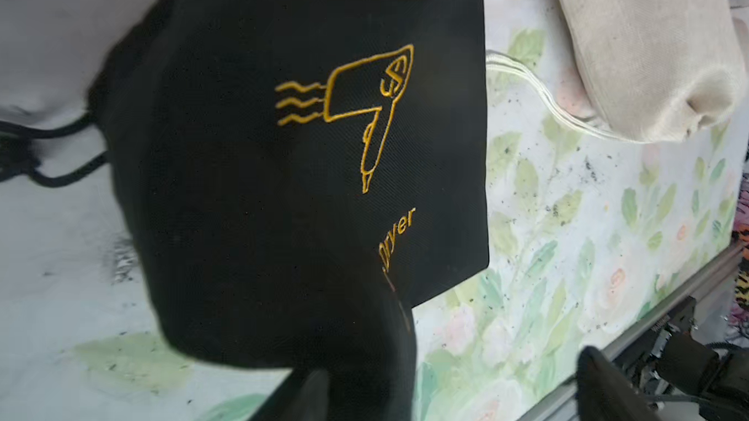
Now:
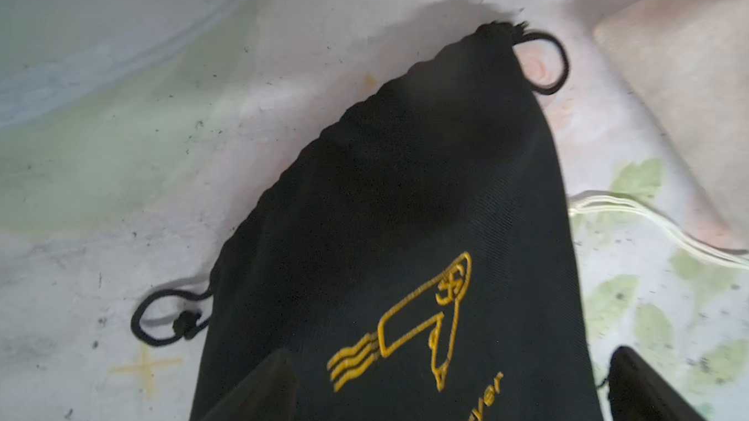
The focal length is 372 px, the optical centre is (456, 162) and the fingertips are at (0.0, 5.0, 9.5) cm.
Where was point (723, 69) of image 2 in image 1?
out of view
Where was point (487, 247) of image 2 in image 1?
[425, 56]
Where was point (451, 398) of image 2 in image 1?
[372, 209]
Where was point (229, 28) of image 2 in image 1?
out of view
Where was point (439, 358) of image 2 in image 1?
[368, 159]
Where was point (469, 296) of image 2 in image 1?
[403, 103]
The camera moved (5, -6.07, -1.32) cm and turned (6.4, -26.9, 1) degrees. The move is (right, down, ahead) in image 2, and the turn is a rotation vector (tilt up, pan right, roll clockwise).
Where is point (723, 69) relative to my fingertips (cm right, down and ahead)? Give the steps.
Match in image 1: out of view, so can't triangulate
Depth ≈ 17.6 cm
Right of the camera ≈ 12.7 cm
Down from the camera ≈ -4.1 cm
Offset = (right, down, depth) - fingertips = (12.7, -4.1, 17.6) - (0.0, 5.0, 9.5) = (12.7, -9.1, 8.1) cm
Would closing now pinch that exact spot? no
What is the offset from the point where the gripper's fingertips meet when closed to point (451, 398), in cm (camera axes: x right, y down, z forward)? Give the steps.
Match in image 1: (372, 209)
Lens distortion: small, but non-square pixels can throw off triangulation
Depth ≈ 16.6 cm
Right of the camera ≈ -0.2 cm
Down from the camera ≈ 9.9 cm
Offset = (right, down, depth) - fingertips = (-0.2, 9.9, 16.6) - (0.0, 5.0, 9.5) = (-0.2, 4.9, 7.1) cm
Would closing now pinch that exact spot? no
